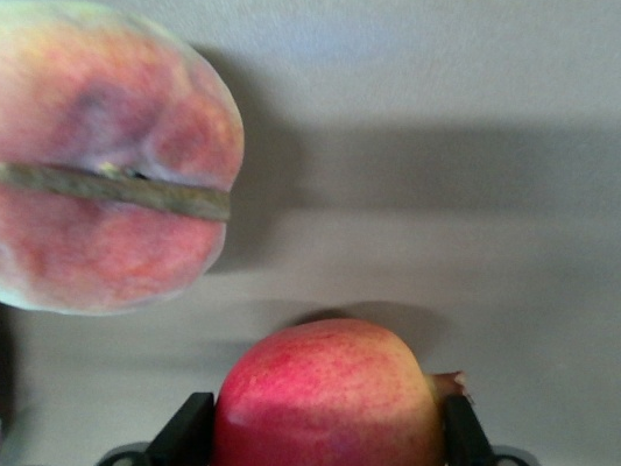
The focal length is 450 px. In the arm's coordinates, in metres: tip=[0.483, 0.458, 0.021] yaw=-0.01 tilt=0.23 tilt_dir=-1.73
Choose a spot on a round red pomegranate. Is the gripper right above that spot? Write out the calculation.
Round red pomegranate: at (331, 421)
Going straight down, the gripper lands at: (338, 370)
Gap right in the image: about 0.003 m
Gap up in the image: about 0.023 m (measured in the arm's xy plane; from this camera angle, the point appears below the landing spot)
Image right, in the arm's axes = (cos(yaw), sin(yaw)) = (cos(-0.01), sin(-0.01)) = (1.000, -0.010)
Image up, in the arm's axes = (-sin(yaw), cos(yaw)) = (0.010, 1.000)
Move = gap right * image right + gap up * image up = 0.003 * (1.000, -0.010) + 0.023 * (0.010, 1.000) = (0.003, 0.023) m
Target = tip + move = (0.483, 0.458) + (0.003, 0.023) = (0.486, 0.481) m
Distance to move = sqrt(0.003^2 + 0.023^2) = 0.023 m
Lined up (within 0.02 m)? 0.023 >= 0.02, so no
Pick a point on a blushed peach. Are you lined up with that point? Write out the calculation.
Blushed peach: at (99, 185)
Going straight down, the gripper lands at: (338, 370)
Gap right in the image: about -0.044 m
Gap up in the image: about 0.093 m
Image right, in the arm's axes = (cos(yaw), sin(yaw)) = (cos(-0.01), sin(-0.01)) = (1.000, -0.010)
Image up, in the arm's axes = (-sin(yaw), cos(yaw)) = (0.010, 1.000)
Move = gap right * image right + gap up * image up = -0.044 * (1.000, -0.010) + 0.093 * (0.010, 1.000) = (-0.043, 0.093) m
Target = tip + move = (0.483, 0.458) + (-0.043, 0.093) = (0.440, 0.551) m
Distance to move = sqrt((-0.043)^2 + 0.093^2) = 0.102 m
Lined up (within 0.02 m)? 0.102 >= 0.02, so no
